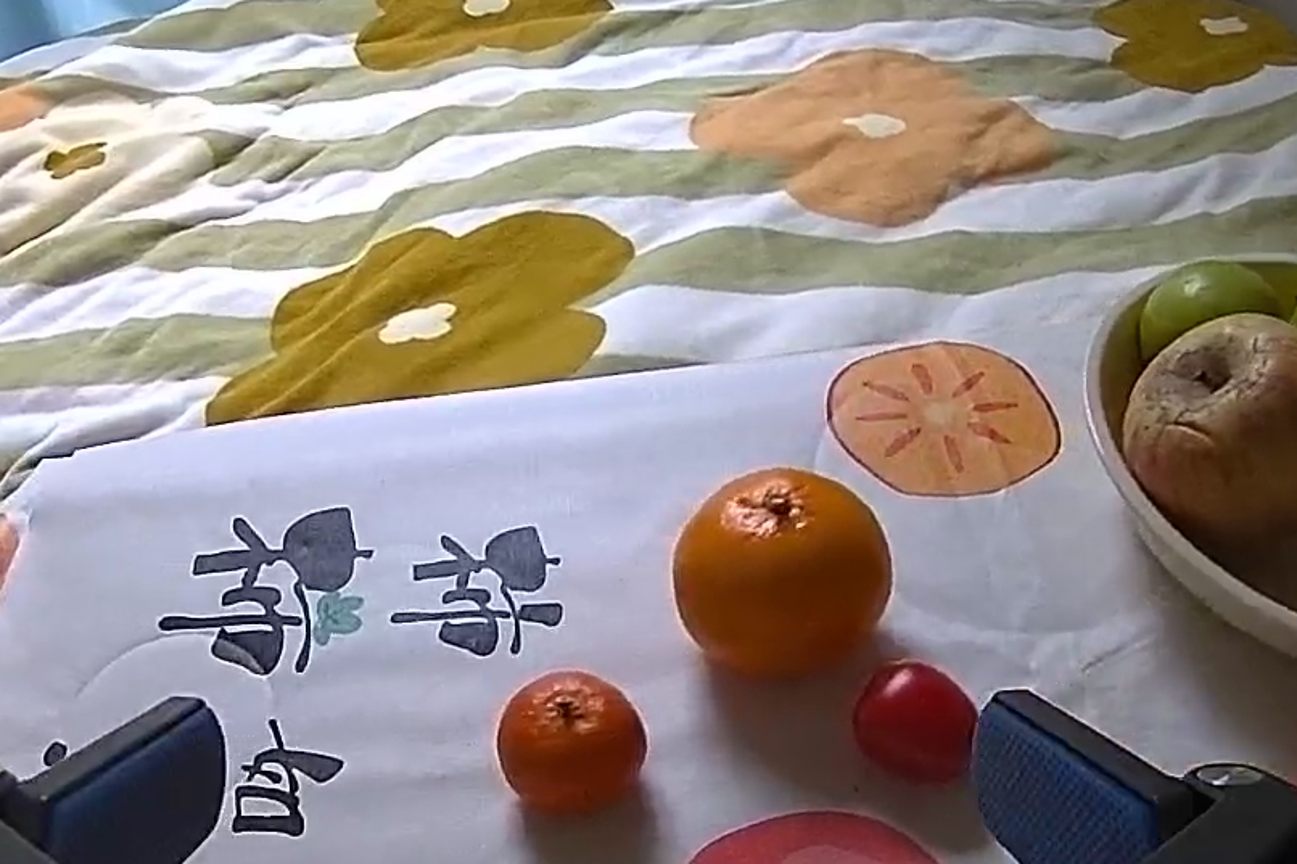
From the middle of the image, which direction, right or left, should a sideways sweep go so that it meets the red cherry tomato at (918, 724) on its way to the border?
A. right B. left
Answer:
A.
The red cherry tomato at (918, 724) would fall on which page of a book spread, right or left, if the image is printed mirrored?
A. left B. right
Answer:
A.
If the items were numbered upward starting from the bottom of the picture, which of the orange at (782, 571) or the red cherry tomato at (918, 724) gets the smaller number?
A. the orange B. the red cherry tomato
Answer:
B.
